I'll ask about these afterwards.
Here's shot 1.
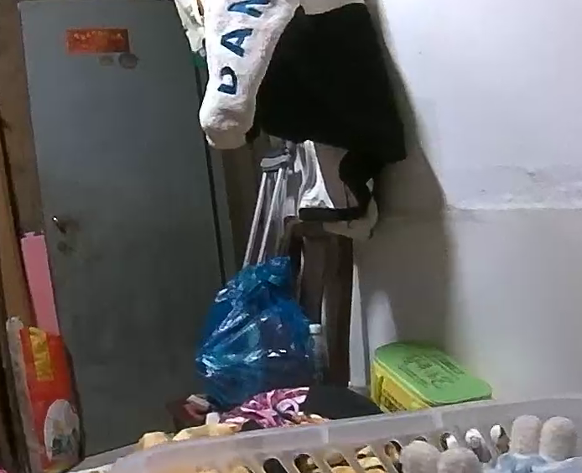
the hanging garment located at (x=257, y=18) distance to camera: 1.2 metres
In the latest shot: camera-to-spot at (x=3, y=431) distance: 2.1 metres
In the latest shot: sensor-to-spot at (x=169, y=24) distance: 2.7 metres
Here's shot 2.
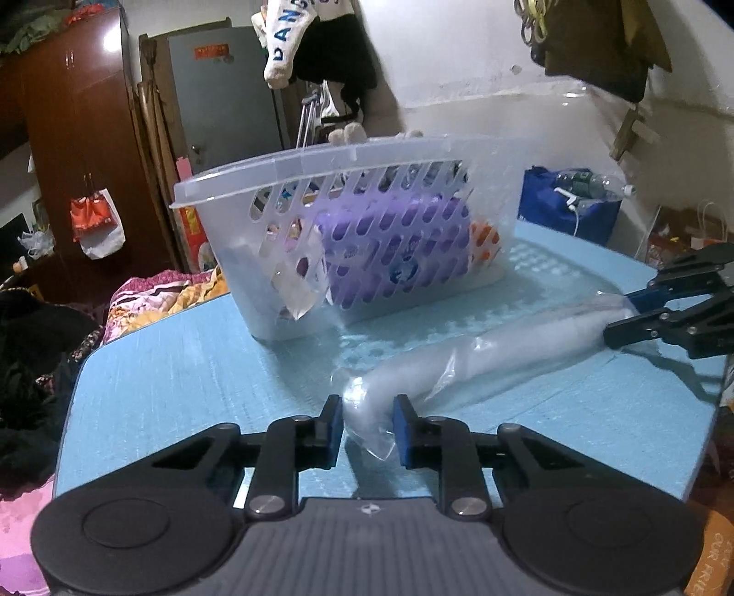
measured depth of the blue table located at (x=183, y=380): 0.2 metres
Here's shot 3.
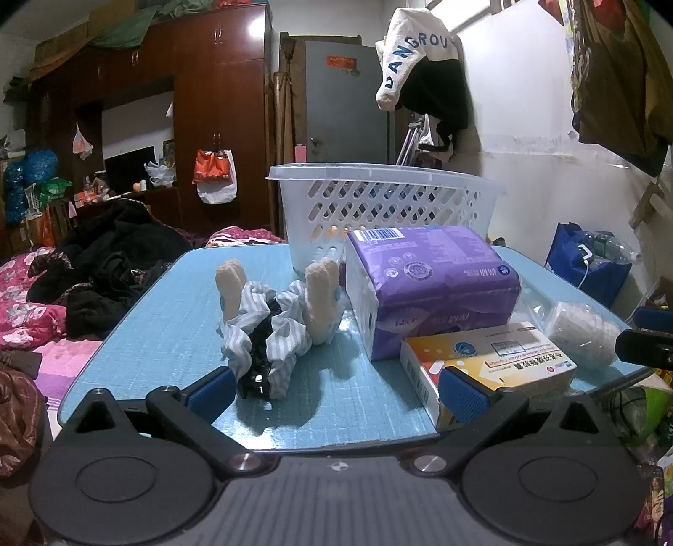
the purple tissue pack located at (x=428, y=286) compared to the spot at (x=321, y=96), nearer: the purple tissue pack located at (x=428, y=286)
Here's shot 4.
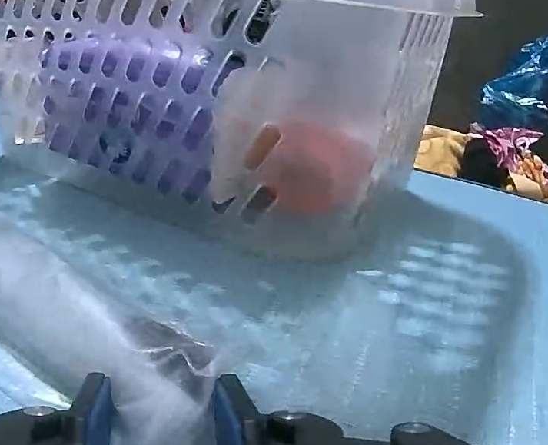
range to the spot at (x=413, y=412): 0.2 metres
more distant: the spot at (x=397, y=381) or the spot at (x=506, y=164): the spot at (x=506, y=164)
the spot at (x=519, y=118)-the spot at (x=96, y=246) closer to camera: the spot at (x=96, y=246)
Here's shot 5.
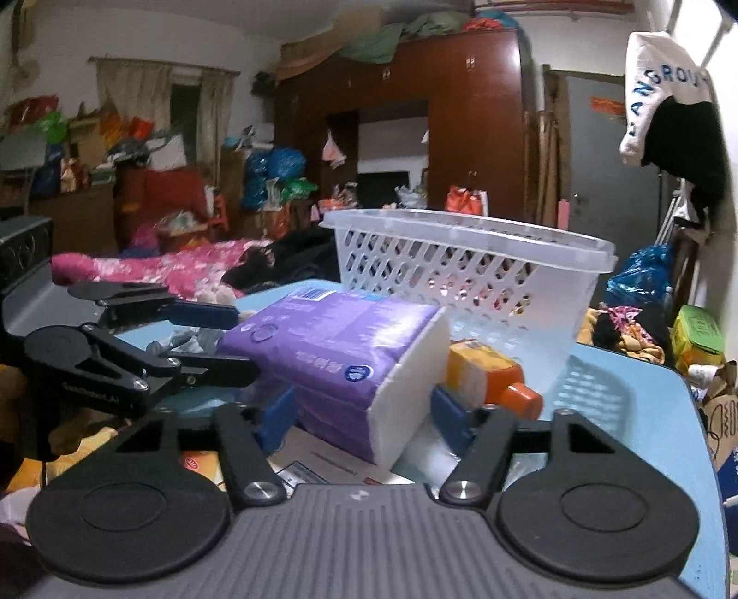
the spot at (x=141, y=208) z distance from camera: 2.5 metres
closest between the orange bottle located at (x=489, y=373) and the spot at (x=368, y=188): the orange bottle located at (x=489, y=373)
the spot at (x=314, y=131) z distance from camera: 3.2 metres
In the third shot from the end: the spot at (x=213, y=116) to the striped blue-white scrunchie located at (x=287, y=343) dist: 2.6 metres
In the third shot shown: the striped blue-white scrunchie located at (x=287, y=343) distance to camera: 0.2 metres
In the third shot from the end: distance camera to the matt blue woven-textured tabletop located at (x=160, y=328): 0.3 metres
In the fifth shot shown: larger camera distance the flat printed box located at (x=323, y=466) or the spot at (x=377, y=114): the spot at (x=377, y=114)
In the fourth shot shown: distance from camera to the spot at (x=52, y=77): 0.3 metres
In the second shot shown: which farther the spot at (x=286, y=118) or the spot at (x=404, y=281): the spot at (x=286, y=118)
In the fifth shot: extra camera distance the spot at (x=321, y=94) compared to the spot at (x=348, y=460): 2.8 metres
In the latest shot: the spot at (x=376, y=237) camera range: 0.3 metres
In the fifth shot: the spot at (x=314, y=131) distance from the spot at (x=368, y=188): 0.8 metres
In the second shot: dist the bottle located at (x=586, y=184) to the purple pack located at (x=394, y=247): 0.7 metres
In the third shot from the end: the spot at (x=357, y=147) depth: 2.7 metres
